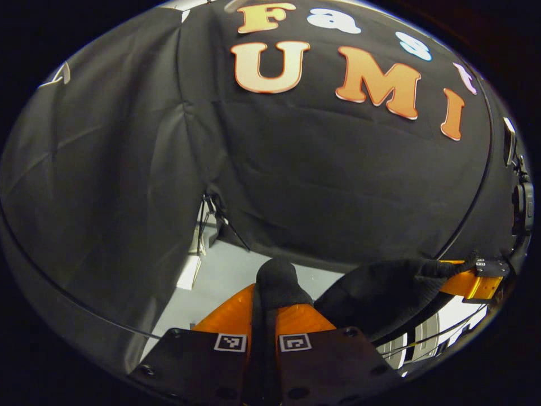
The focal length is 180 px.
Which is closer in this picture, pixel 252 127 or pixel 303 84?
pixel 303 84

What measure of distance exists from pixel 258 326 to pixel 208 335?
3.2cm

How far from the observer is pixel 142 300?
1.902ft

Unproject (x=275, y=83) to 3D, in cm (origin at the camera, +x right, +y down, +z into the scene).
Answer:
(2.3, -51.8, 54.8)

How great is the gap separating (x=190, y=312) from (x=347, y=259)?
3.154 ft

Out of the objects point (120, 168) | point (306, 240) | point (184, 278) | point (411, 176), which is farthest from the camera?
point (306, 240)

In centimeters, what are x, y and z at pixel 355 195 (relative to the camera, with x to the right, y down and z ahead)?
(41.2, -3.9, 80.0)

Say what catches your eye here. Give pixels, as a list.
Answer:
- black garment [377,290]

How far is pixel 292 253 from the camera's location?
1127 mm

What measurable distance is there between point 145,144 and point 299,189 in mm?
748

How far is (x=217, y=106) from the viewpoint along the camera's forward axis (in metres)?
0.70

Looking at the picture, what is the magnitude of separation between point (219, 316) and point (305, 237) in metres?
1.02

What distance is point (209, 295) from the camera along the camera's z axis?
2.700 feet

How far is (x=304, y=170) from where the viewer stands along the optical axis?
809mm

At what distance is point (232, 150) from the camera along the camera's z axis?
799 millimetres

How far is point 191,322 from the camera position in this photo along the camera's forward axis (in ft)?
2.18

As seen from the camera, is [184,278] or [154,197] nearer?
[154,197]

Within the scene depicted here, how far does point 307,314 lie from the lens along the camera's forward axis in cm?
9.4
